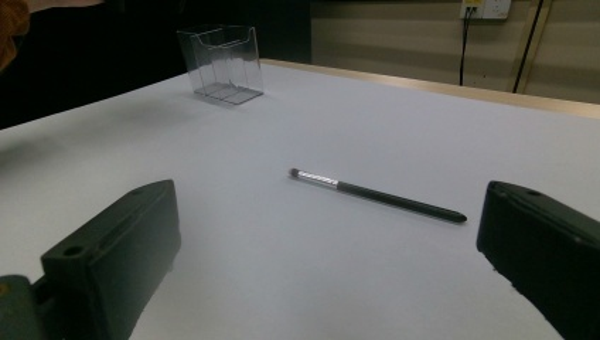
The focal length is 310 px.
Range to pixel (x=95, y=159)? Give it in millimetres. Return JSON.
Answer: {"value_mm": 366}
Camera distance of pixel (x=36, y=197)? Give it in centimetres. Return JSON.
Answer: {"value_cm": 30.9}
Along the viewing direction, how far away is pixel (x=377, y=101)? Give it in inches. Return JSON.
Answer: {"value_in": 17.0}
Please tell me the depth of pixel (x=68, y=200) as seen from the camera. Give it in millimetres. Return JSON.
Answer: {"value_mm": 299}
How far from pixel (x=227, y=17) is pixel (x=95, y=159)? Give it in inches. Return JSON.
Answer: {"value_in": 32.1}
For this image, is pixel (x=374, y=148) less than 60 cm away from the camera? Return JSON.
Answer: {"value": true}
